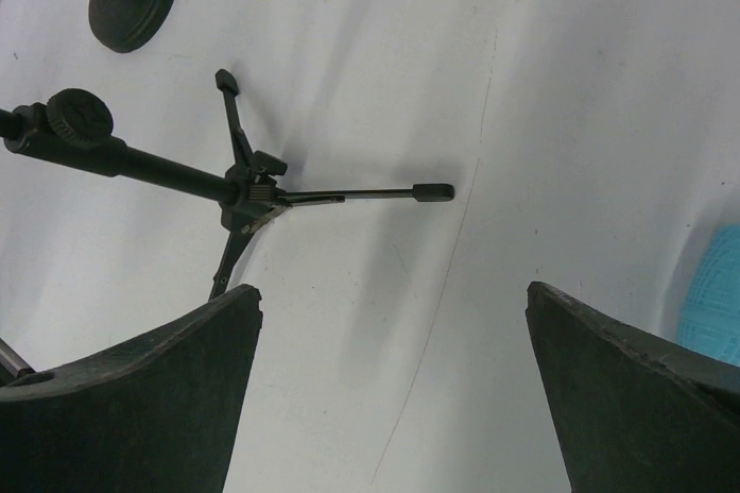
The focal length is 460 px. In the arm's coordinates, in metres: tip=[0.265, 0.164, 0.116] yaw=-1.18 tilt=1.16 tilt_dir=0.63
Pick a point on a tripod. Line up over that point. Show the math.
Tripod: pixel (57, 132)
Where the gripper would land: (483, 310)
Gap right in the image ≈ -0.117 m
Gap up in the image ≈ 0.060 m
Image right, in the arm's axes = (cos(yaw), sin(yaw)) = (cos(-1.18), sin(-1.18)) = (0.381, -0.925)
Image up, in the arm's axes = (-sin(yaw), cos(yaw)) = (0.925, 0.381)
Move = gap right * image right + gap up * image up = -0.117 * (0.381, -0.925) + 0.060 * (0.925, 0.381) = (0.011, 0.131) m
New position = tip + move = (0.265, 0.164) + (0.011, 0.131) = (0.276, 0.295) m
Distance to move = sqrt(0.011^2 + 0.131^2) = 0.131 m
Lined up already (within 0.02 m)? 0.131 >= 0.02, so no
